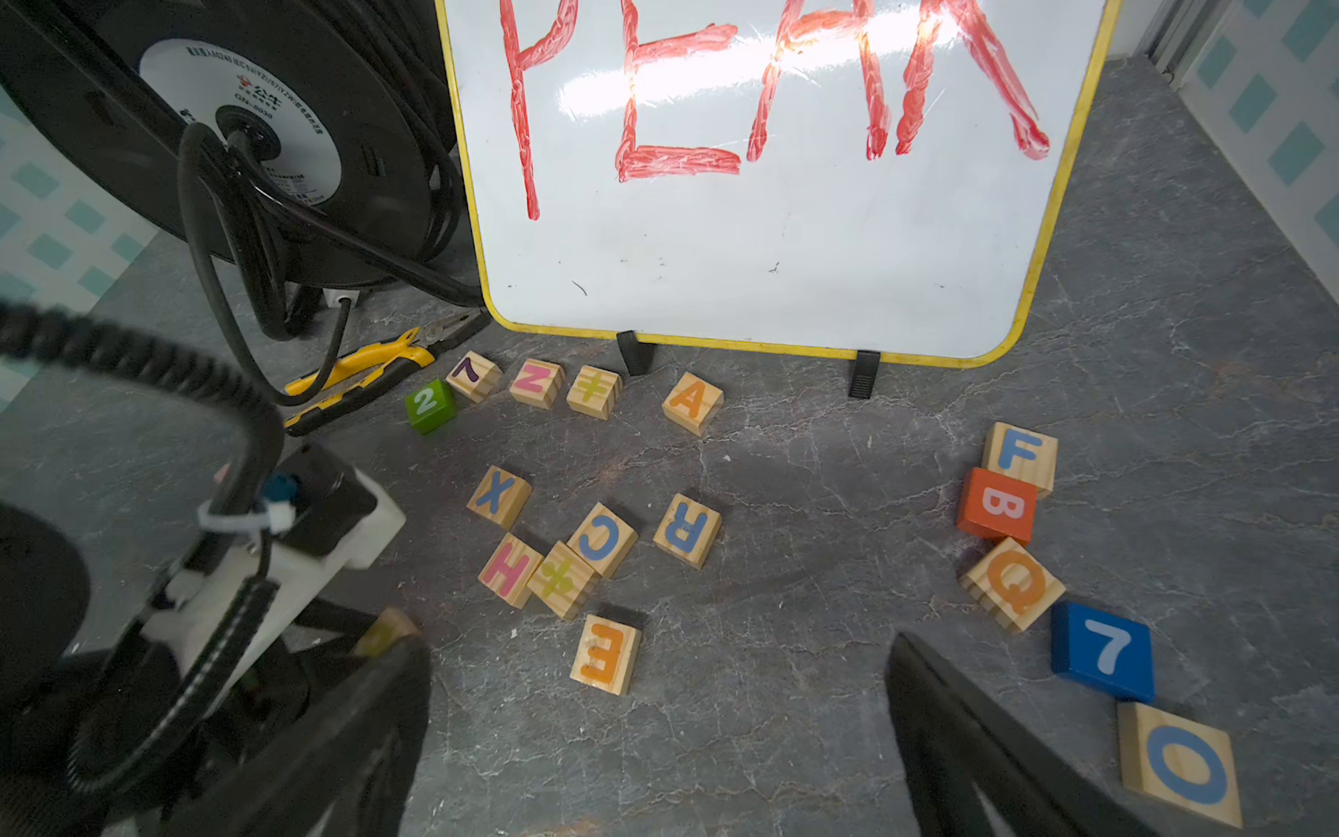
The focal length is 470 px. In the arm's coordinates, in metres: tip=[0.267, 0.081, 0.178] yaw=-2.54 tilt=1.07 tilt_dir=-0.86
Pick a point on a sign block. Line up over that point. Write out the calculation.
Sign block: pixel (607, 652)
Going straight down, the gripper lands at: (727, 717)
Offset right in the image ≈ -0.060 m
Offset up in the image ≈ 0.026 m
Image right, in the arm's axes = (cos(yaw), sin(yaw)) = (cos(-2.54), sin(-2.54)) = (-0.824, -0.566)
Image up, in the arm's axes = (-sin(yaw), cos(yaw)) = (0.566, -0.824)
Move = offset right × image right + offset up × image up = -0.060 × (-0.824, -0.566) + 0.026 × (0.566, -0.824) = (0.064, 0.013) m
New position = tip + move = (0.267, 0.081) + (0.064, 0.013) = (0.331, 0.094) m
Distance to move = √(0.064² + 0.013²) = 0.065 m
Lined up to begin with (within 0.02 m)? 0.065 ≥ 0.02, so no
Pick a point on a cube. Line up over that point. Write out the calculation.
Cube: pixel (429, 408)
Going straight down, the gripper lands at: (727, 717)
Offset right in the image ≈ -0.207 m
Offset up in the image ≈ 0.184 m
Image right, in the arm's axes = (cos(yaw), sin(yaw)) = (cos(-2.54), sin(-2.54)) = (-0.824, -0.566)
Image up, in the arm's axes = (-sin(yaw), cos(yaw)) = (0.566, -0.824)
Move = offset right × image right + offset up × image up = -0.207 × (-0.824, -0.566) + 0.184 × (0.566, -0.824) = (0.275, -0.034) m
New position = tip + move = (0.267, 0.081) + (0.275, -0.034) = (0.542, 0.047) m
Distance to move = √(0.275² + (-0.034)²) = 0.277 m
Lined up to begin with (within 0.02 m)? 0.277 ≥ 0.02, so no
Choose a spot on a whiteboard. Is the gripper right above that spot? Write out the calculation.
Whiteboard: pixel (816, 193)
Going straight down, the gripper lands at: (727, 717)
Offset right in the image ≈ 0.078 m
Offset up in the image ≈ 0.237 m
Image right, in the arm's axes = (cos(yaw), sin(yaw)) = (cos(-2.54), sin(-2.54)) = (-0.824, -0.566)
Image up, in the arm's axes = (-sin(yaw), cos(yaw)) = (0.566, -0.824)
Move = offset right × image right + offset up × image up = 0.078 × (-0.824, -0.566) + 0.237 × (0.566, -0.824) = (0.070, -0.239) m
New position = tip + move = (0.267, 0.081) + (0.070, -0.239) = (0.337, -0.158) m
Distance to move = √(0.070² + (-0.239)²) = 0.249 m
Lined up (within 0.02 m)? 0.249 ≥ 0.02, so no
